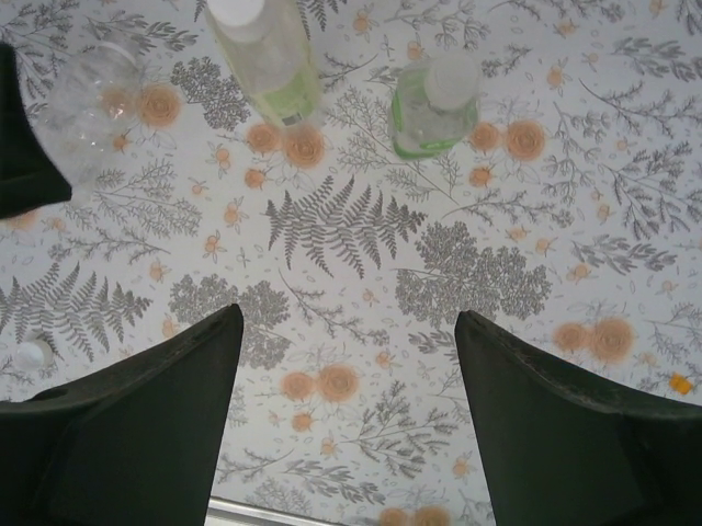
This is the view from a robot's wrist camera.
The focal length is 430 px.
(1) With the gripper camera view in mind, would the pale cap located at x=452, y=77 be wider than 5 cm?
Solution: nope
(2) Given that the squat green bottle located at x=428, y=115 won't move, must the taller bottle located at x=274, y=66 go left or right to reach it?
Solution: right
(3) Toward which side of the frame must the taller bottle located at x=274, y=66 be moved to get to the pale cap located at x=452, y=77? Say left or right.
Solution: right
